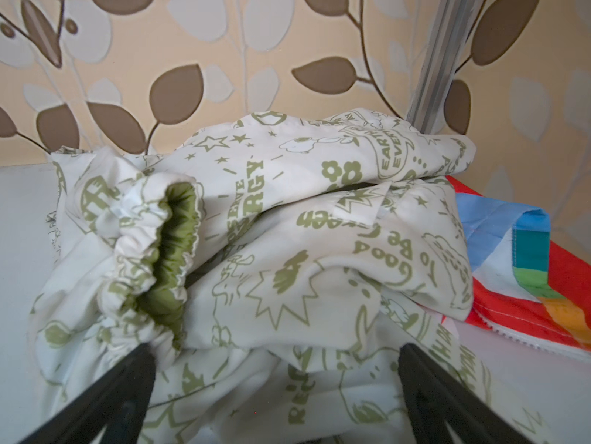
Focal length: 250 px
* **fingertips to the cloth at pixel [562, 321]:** 9 inches
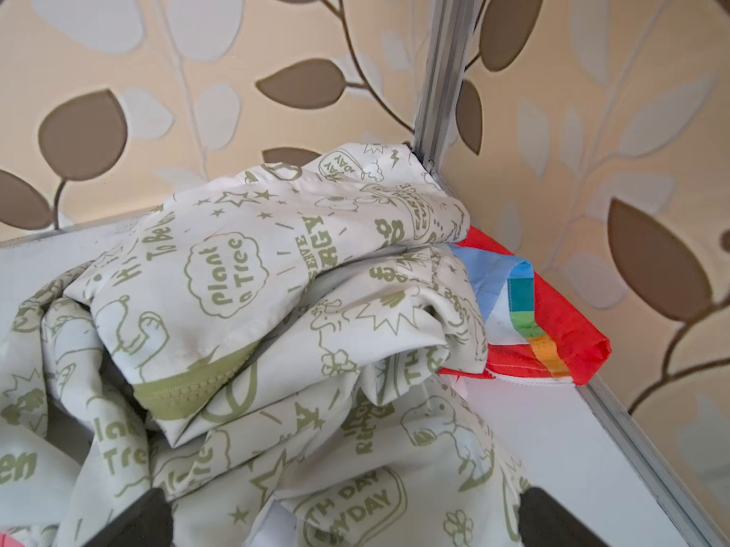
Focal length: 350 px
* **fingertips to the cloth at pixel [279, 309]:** 3 inches
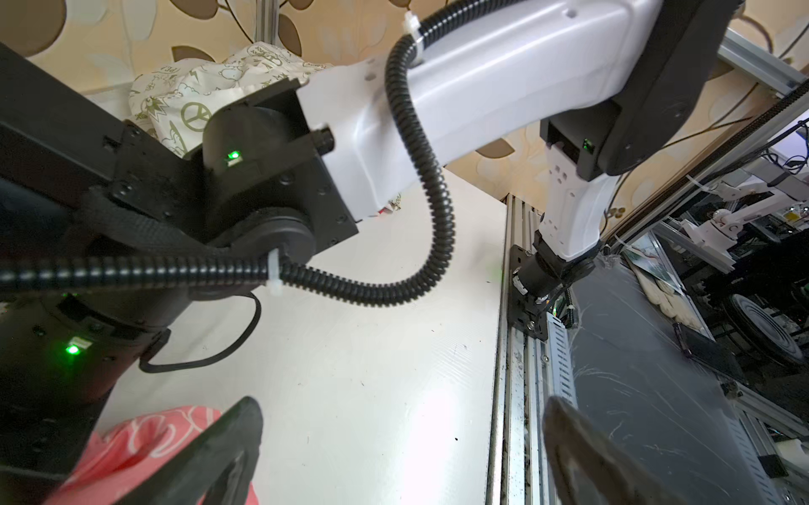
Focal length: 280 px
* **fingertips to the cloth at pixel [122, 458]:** 8 inches
